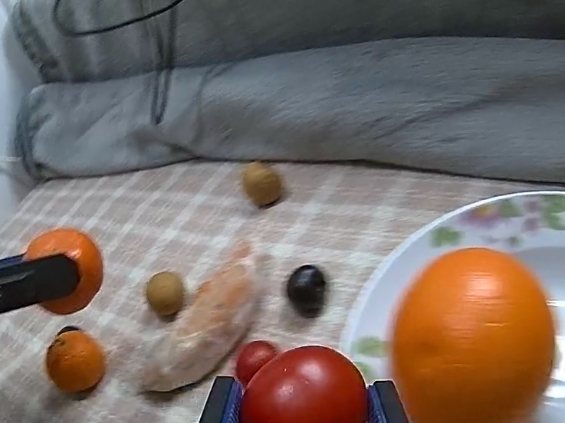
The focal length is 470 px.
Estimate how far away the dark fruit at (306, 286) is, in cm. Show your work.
True size ≈ 2.8 cm
Edge pixels: (301, 317), (311, 264)
Size in pixels = √((311 − 301)² + (317 − 264)²) = 54 px
Depth = focal length × true size ÷ size in pixels = 470 × 2.8 ÷ 54 = 24.4 cm
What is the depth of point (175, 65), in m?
0.393
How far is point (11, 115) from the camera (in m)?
0.460
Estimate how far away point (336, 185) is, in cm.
31.3
